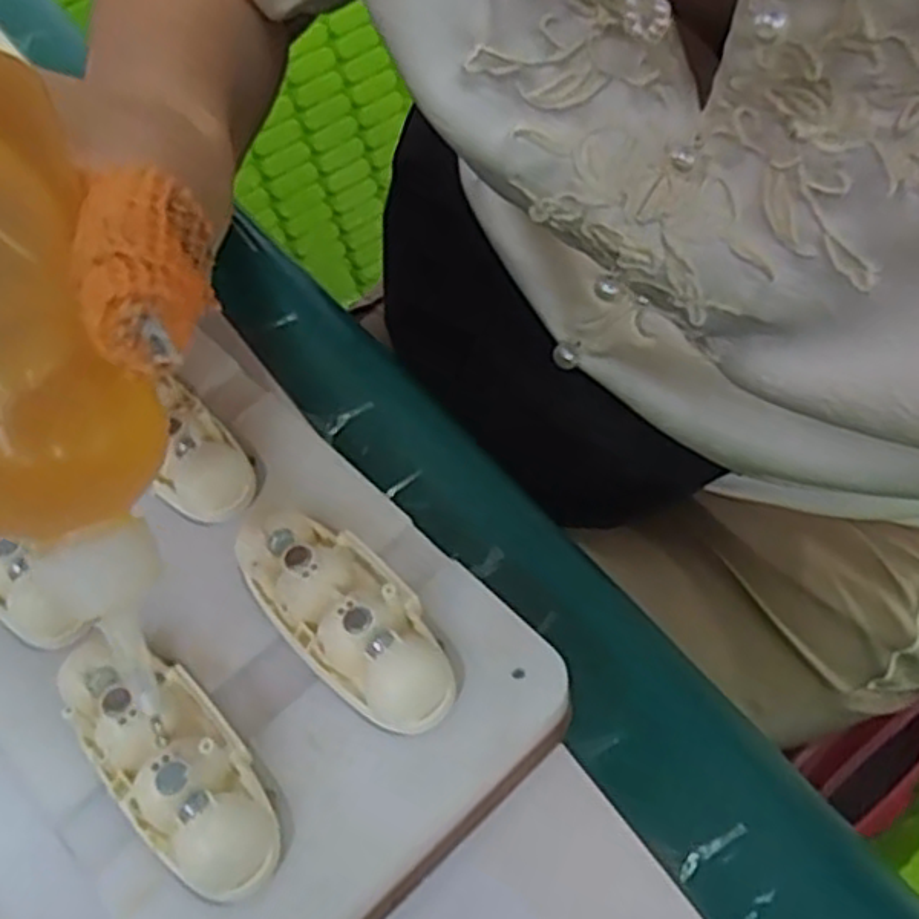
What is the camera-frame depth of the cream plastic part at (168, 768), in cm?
18.6
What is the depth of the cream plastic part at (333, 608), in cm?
20.3
